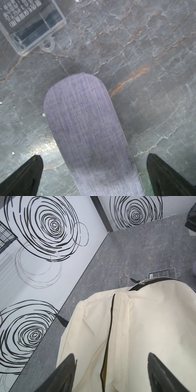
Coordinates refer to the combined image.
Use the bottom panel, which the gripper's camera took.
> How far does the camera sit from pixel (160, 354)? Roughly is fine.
Roughly 21 cm.
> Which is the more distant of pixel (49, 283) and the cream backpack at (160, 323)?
Pixel (49, 283) is the more distant one.
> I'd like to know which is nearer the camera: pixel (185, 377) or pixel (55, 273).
Pixel (185, 377) is the nearer one.
